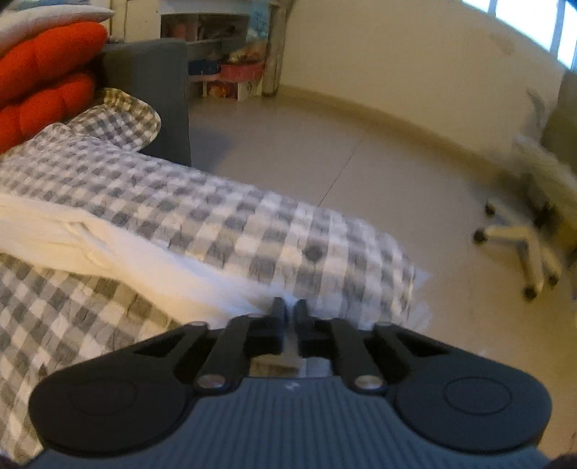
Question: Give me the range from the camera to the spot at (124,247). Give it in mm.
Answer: 162 mm

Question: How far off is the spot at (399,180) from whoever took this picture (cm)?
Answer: 115.6 cm

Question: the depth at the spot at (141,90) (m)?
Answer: 0.463 m

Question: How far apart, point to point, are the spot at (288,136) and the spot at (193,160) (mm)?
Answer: 517 mm

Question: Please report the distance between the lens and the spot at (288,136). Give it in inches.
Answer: 51.9 in

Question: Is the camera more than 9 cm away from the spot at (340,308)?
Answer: yes

